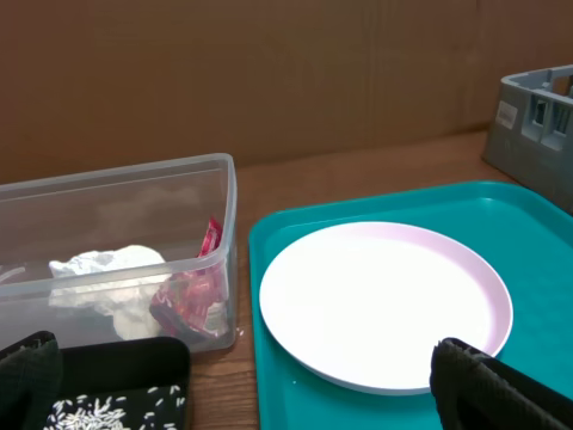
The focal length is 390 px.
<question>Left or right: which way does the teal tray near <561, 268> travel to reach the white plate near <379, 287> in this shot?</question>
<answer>left</answer>
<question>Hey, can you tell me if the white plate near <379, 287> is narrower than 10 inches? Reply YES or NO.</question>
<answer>YES</answer>
